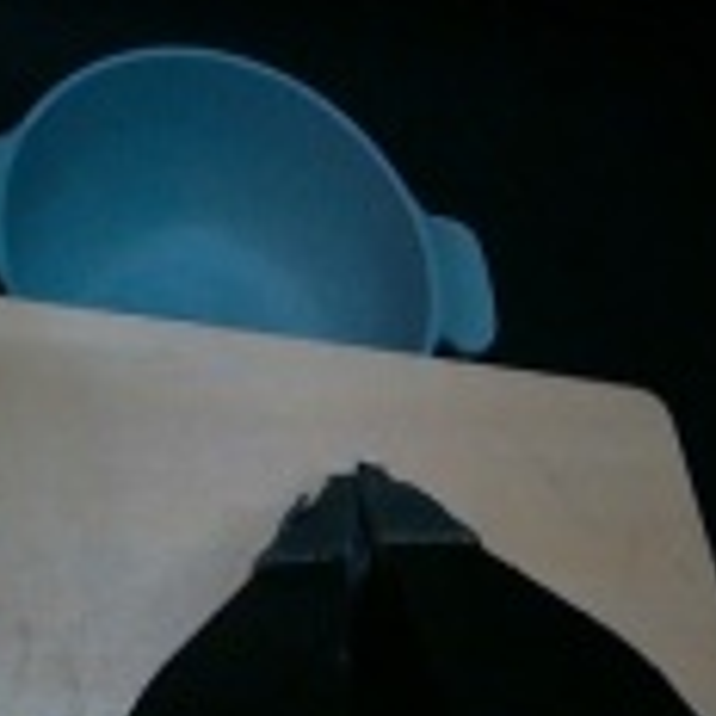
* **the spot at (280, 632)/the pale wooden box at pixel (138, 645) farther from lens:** The pale wooden box at pixel (138, 645).
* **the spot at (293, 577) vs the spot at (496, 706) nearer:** The spot at (496, 706).
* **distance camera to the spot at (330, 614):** 100 millimeters.
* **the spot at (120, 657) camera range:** 140 millimeters.
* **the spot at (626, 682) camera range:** 87 millimeters.
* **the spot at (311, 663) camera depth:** 91 millimeters.
